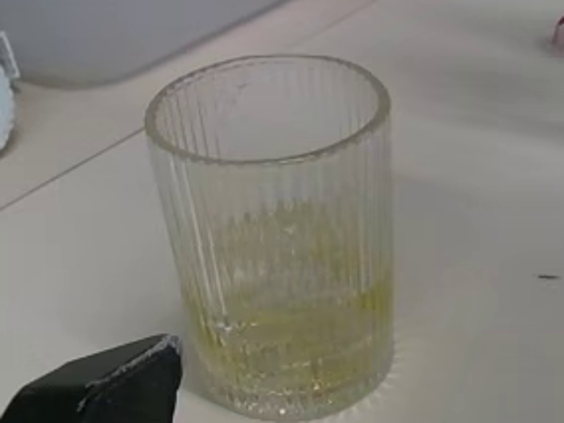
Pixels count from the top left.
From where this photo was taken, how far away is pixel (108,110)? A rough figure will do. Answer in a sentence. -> Along the camera's viewing axis, pixel (108,110) is 45 centimetres out.
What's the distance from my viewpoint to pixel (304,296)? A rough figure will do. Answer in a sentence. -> The range from the camera to pixel (304,296) is 23 centimetres.
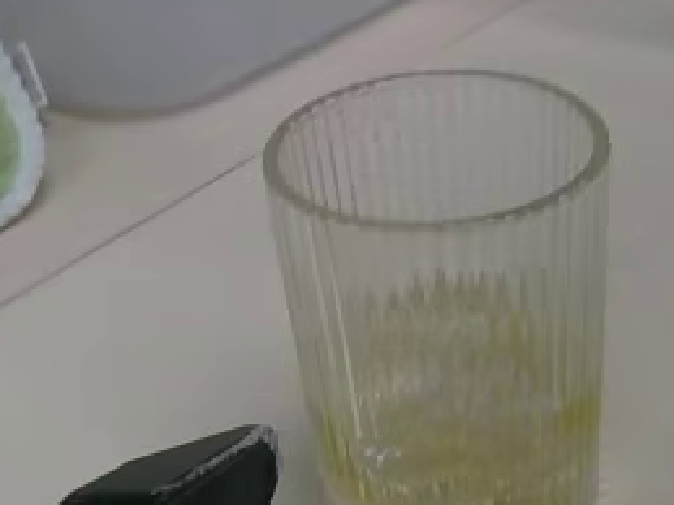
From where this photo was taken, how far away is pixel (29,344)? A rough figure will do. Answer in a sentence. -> Along the camera's viewing axis, pixel (29,344) is 34 centimetres out.
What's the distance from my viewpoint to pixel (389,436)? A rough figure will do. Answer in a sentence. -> The range from the camera to pixel (389,436) is 22 centimetres.
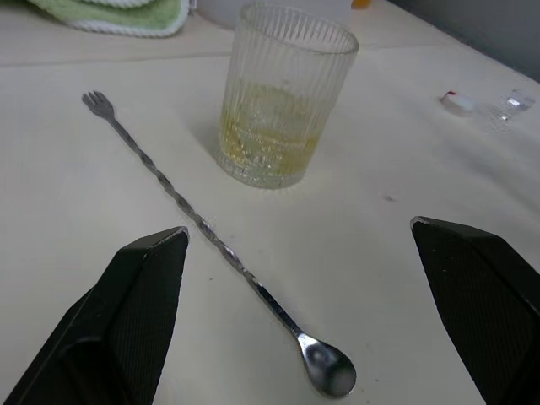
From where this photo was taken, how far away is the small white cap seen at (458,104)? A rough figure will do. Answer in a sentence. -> Along the camera's viewing axis, the small white cap seen at (458,104) is 39 centimetres out.
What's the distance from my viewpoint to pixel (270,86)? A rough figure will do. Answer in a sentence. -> The range from the camera to pixel (270,86) is 17 centimetres.
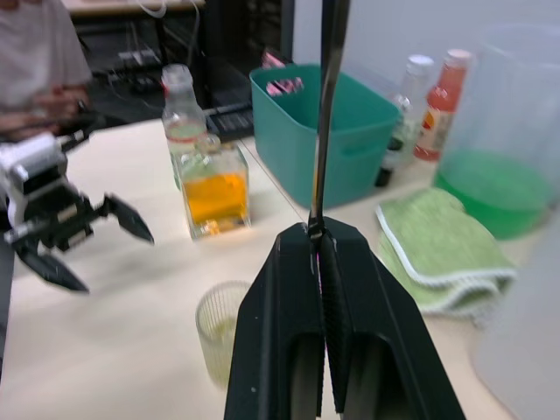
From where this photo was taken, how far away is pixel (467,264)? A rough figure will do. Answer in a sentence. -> Along the camera's viewing axis, pixel (467,264) is 39 centimetres out.
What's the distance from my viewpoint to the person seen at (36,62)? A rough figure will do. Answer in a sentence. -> The range from the camera to the person seen at (36,62) is 95 centimetres.
